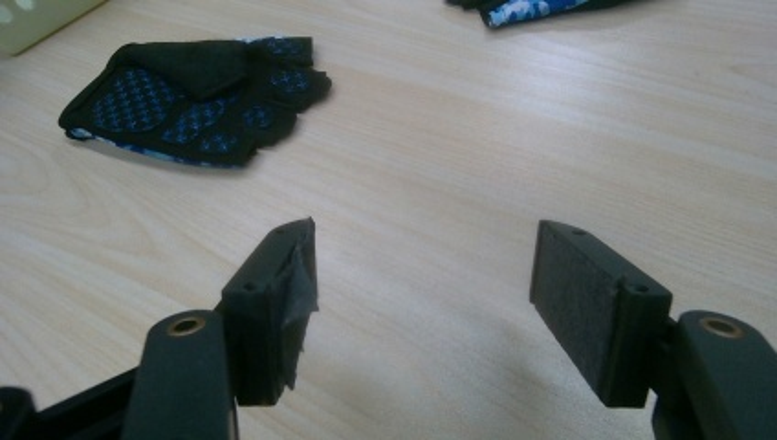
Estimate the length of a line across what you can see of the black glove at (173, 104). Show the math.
Actual size ≈ 13.1 cm
Edge pixels: (62, 110), (320, 98)
Size in pixels = √((320 − 62)² + (110 − 98)²) = 258 px
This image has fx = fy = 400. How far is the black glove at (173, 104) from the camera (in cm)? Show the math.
Distance from the camera = focal length × actual size ÷ size in pixels = 400 × 13.1 ÷ 258 = 20.3 cm
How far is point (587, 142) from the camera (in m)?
0.160
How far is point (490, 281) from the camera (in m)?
0.133
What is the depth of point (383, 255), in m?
0.144
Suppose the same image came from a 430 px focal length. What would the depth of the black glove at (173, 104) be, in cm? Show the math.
Distance from the camera = focal length × actual size ÷ size in pixels = 430 × 13.1 ÷ 258 = 21.8 cm
